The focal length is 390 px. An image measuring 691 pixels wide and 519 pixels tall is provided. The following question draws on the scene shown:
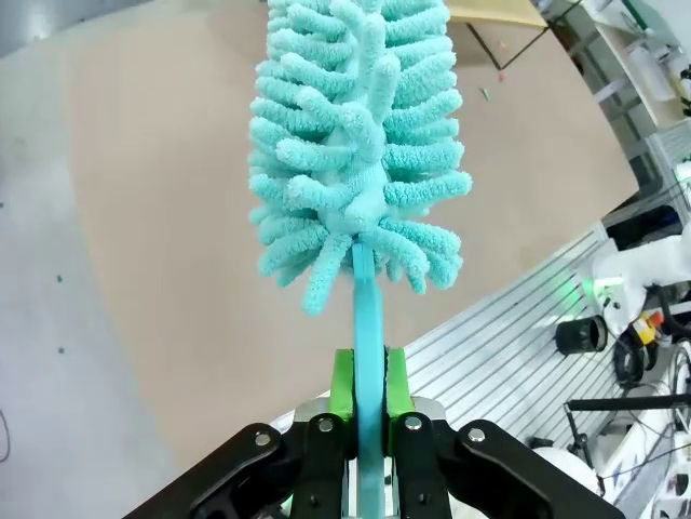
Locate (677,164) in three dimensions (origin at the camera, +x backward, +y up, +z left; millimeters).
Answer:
(-1407, 502, -1663)

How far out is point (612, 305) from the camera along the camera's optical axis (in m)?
0.833

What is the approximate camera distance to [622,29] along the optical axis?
58.29 inches

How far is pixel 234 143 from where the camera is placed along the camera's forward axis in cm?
48.7

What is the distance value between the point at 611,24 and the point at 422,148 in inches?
89.15

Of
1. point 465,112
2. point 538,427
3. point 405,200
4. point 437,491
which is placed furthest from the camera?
point 538,427

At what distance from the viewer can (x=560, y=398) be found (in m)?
0.767

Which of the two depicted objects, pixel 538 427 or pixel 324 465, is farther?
pixel 538 427

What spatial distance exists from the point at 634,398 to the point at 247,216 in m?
0.665

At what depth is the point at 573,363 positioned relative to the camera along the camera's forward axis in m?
0.804

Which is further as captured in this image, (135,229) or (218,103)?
(218,103)

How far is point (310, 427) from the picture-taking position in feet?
0.337

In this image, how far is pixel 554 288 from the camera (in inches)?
32.50

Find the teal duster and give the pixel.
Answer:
[357, 150]

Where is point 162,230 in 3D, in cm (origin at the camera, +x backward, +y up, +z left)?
(-43.2, 4.1, 21.8)

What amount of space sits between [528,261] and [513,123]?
28.3 cm

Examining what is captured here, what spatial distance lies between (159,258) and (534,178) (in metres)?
0.652

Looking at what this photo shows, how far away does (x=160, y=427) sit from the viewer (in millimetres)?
380
